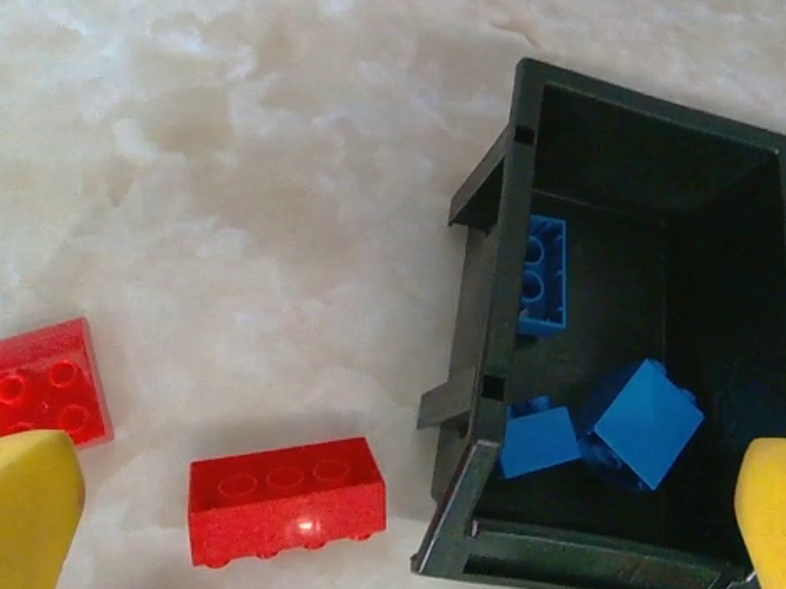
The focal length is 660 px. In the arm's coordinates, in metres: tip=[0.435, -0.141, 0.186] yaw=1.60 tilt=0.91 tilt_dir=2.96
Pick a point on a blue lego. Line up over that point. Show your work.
Blue lego: at (543, 306)
Spot straight below the gripper: (296, 500)
Error right in the image ≈ 0.097 m
Error up in the image ≈ 0.077 m
Image right, in the arm's axes = (cos(yaw), sin(yaw)) = (cos(1.60), sin(1.60)) = (-0.029, 1.000)
Image up, in the arm's axes = (-sin(yaw), cos(yaw)) = (-1.000, -0.029)
Move = error right × image right + error up × image up = 0.097 × (-0.029, 1.000) + 0.077 × (-1.000, -0.029) = (-0.080, 0.095) m
Goal = tip + move = (0.435, -0.141) + (-0.080, 0.095) = (0.355, -0.046) m
Distance to move = √((-0.080)² + 0.095²) = 0.124 m
Lined up already (within 0.02 m)? 0.124 ≥ 0.02, so no
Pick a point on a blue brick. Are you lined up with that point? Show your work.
Blue brick: at (637, 423)
Spot straight below the gripper: (296, 500)
Error right in the image ≈ 0.126 m
Error up in the image ≈ 0.028 m
Image right, in the arm's axes = (cos(yaw), sin(yaw)) = (cos(1.60), sin(1.60)) = (-0.029, 1.000)
Image up, in the arm's axes = (-sin(yaw), cos(yaw)) = (-1.000, -0.029)
Move = error right × image right + error up × image up = 0.126 × (-0.029, 1.000) + 0.028 × (-1.000, -0.029) = (-0.032, 0.125) m
Goal = tip + move = (0.435, -0.141) + (-0.032, 0.125) = (0.403, -0.016) m
Distance to move = √((-0.032)² + 0.125²) = 0.129 m
Lined up (within 0.02 m)? 0.129 ≥ 0.02, so no
